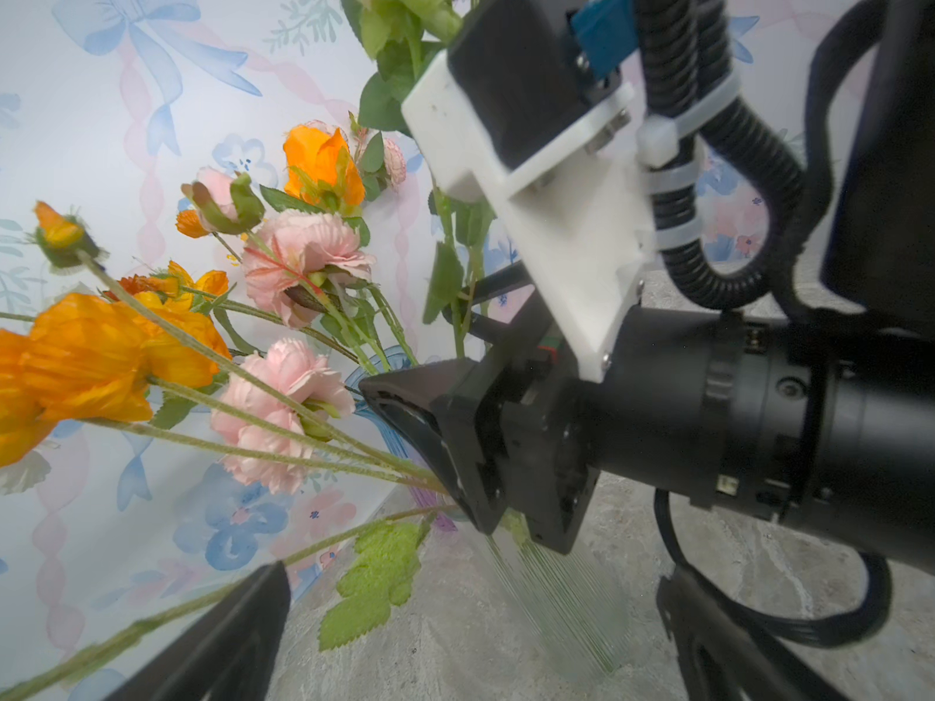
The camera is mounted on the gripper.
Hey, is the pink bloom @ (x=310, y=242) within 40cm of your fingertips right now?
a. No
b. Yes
b
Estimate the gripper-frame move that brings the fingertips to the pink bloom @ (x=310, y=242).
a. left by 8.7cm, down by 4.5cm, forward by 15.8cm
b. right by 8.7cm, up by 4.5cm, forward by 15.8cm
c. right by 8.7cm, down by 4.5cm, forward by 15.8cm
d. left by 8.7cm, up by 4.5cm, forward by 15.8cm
d
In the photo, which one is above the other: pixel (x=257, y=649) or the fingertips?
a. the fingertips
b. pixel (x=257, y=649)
a
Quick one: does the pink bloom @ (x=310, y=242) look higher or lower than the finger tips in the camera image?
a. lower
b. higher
b
